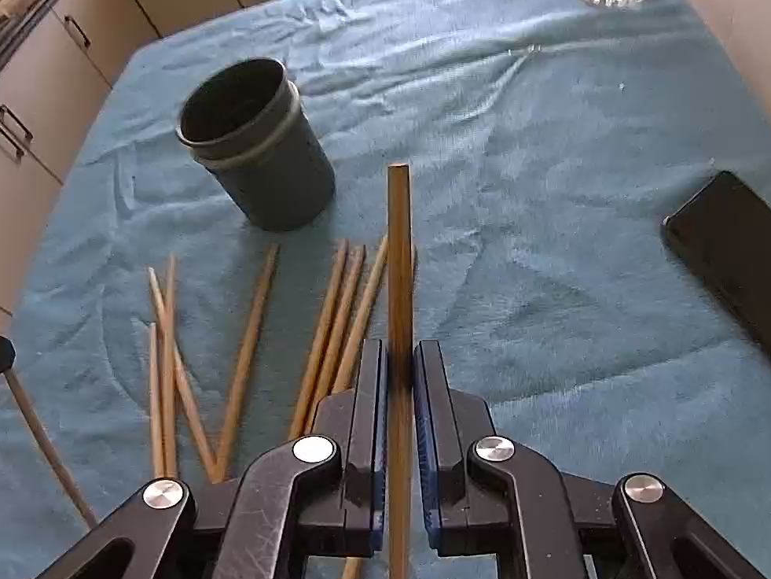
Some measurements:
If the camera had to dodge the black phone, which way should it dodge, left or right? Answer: left
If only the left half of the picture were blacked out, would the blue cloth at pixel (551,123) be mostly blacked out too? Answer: no
